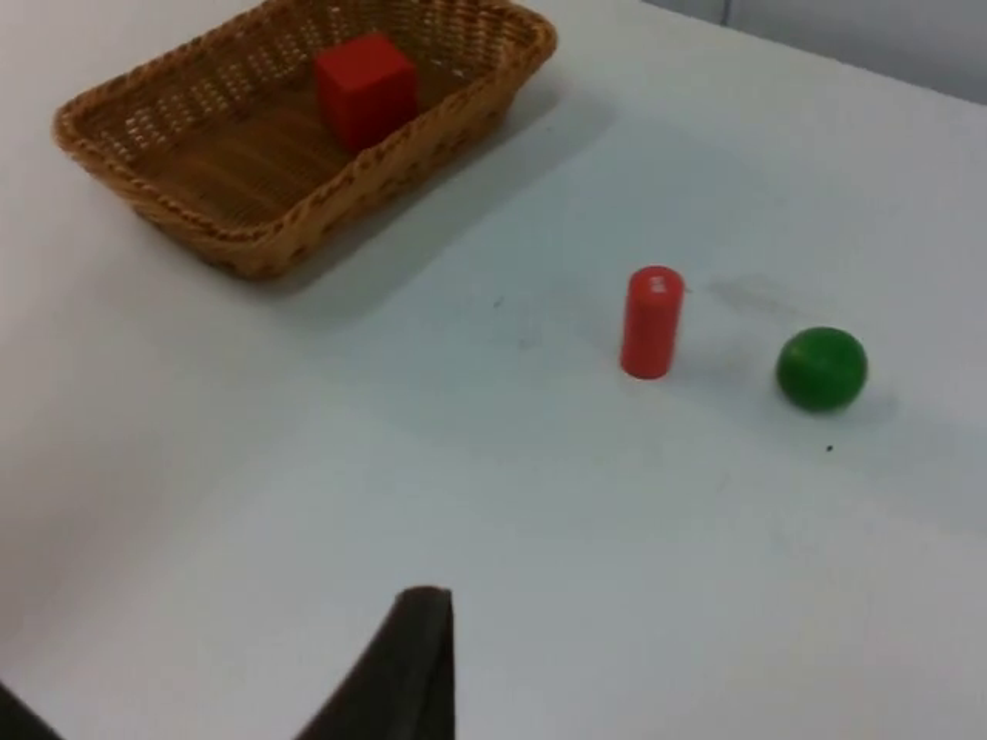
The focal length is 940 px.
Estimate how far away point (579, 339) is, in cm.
53.5
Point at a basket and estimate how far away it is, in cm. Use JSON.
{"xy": [210, 139], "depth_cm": 64.4}
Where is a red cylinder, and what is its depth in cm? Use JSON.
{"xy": [656, 289], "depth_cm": 47.2}
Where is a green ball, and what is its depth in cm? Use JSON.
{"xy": [821, 370], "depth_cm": 47.4}
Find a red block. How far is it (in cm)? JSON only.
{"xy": [367, 80], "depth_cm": 59.1}
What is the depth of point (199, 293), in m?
0.57
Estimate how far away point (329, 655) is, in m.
0.41
